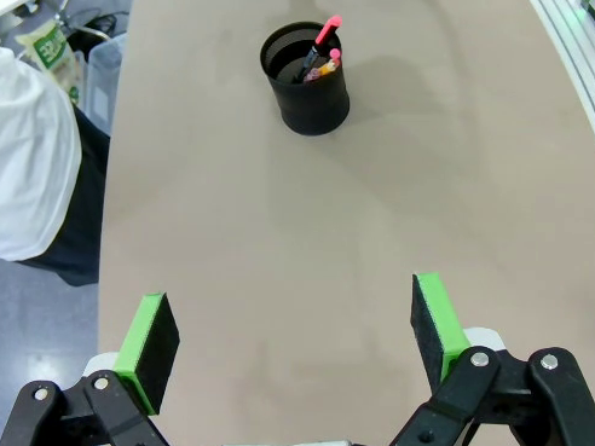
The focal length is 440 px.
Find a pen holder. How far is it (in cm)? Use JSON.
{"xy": [315, 106], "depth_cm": 44.3}
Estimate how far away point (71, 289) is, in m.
1.553
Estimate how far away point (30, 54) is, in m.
1.601
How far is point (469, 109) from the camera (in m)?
0.469
